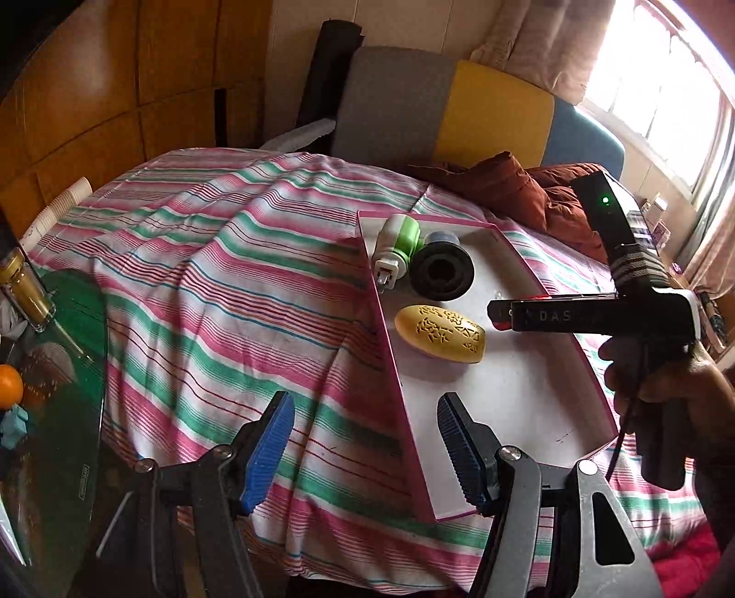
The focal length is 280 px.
### what is distance of point x=556, y=273 to the camera
[cm] Return JSON.
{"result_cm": 35.3}

### what depth is point x=430, y=96 at
[cm] Return JSON.
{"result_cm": 72.0}

### Point x=280, y=202 is it farther from camera than point x=300, y=269? Return JSON.
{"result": true}

